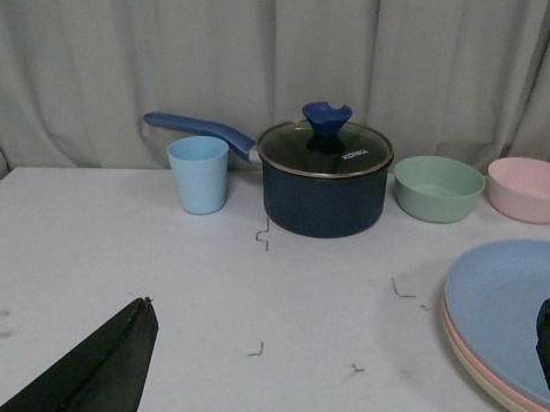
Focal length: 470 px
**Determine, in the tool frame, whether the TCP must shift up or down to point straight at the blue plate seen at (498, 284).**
Go down.

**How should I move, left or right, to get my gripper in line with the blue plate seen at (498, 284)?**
Right for the blue plate seen at (498, 284).

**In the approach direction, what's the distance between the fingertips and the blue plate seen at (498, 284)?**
Approx. 294 mm.

